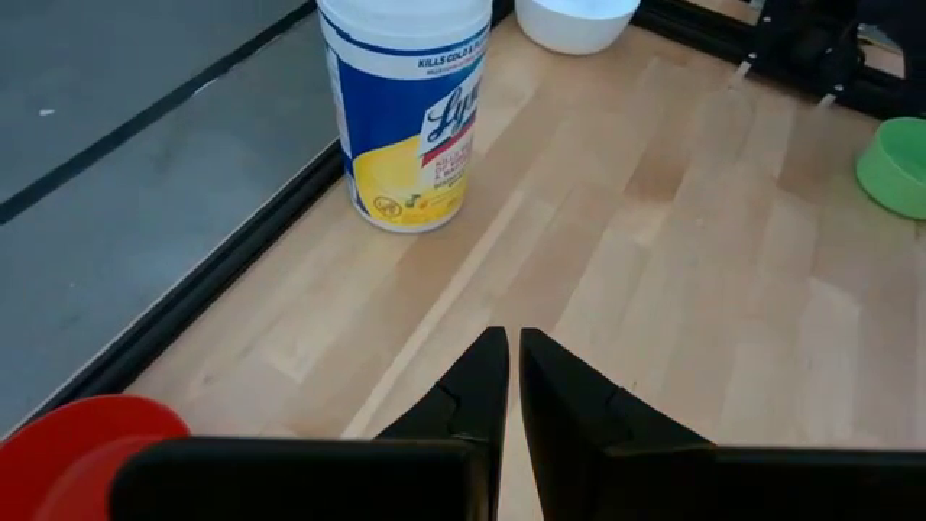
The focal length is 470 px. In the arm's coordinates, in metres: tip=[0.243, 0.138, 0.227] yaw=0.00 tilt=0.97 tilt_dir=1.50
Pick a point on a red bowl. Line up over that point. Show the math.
Red bowl: pixel (62, 456)
Spot straight below the gripper: (445, 507)
Gap right in the picture ≈ -0.237 m
Gap up in the picture ≈ 0.021 m
Picture right, in the arm's axes = (cos(yaw), sin(yaw)) = (cos(0.00), sin(0.00)) = (1.000, 0.000)
Picture up, in the arm's axes = (-sin(yaw), cos(yaw)) = (0.000, 1.000)
Move = gap right · picture right + gap up · picture up = -0.237 · (1.000, 0.000) + 0.021 · (0.000, 1.000) = (-0.237, 0.021) m
New position = tip + move = (0.243, 0.138) + (-0.237, 0.021) = (0.006, 0.159) m
Length of the move = √((-0.237)² + 0.021²) = 0.238 m
Lined up to begin with (within 0.02 m)? 0.238 ≥ 0.02, so no
